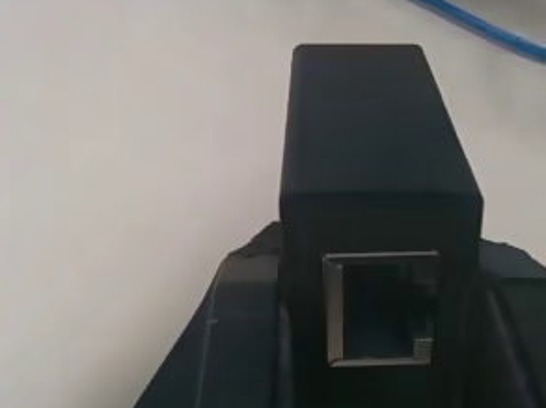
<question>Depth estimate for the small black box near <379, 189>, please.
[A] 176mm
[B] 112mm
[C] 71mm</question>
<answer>[C] 71mm</answer>
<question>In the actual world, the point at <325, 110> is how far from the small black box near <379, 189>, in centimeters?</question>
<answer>2.2cm</answer>
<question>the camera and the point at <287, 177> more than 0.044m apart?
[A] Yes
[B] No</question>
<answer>[A] Yes</answer>
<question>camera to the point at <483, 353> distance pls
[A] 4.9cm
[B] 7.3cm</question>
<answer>[B] 7.3cm</answer>
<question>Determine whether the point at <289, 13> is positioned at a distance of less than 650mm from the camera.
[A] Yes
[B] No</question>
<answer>[A] Yes</answer>
